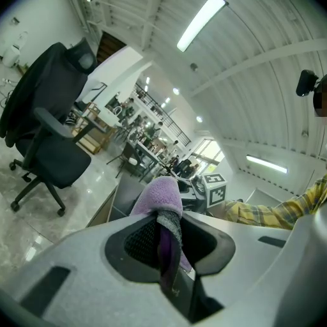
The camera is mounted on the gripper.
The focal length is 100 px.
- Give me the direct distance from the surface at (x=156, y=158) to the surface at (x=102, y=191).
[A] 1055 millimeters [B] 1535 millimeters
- [B]
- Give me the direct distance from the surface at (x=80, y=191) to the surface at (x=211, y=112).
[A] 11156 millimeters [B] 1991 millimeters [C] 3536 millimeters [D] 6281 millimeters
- [C]
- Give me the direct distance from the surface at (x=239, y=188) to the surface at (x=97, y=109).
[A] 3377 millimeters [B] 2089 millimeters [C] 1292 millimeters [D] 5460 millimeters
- [D]
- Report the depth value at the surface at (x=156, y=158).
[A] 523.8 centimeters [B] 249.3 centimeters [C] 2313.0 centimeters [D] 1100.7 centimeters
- [B]
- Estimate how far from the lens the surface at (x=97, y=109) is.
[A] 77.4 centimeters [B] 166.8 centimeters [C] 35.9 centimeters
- [B]
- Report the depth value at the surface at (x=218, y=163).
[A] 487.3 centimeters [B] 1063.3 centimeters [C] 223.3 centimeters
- [A]
